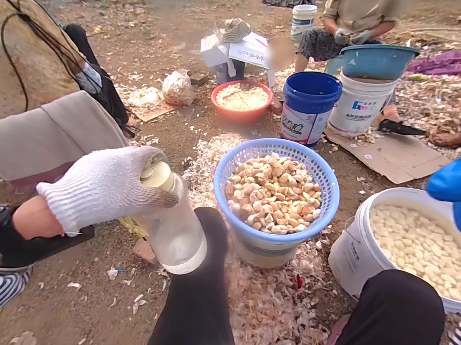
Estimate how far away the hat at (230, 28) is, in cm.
155.8
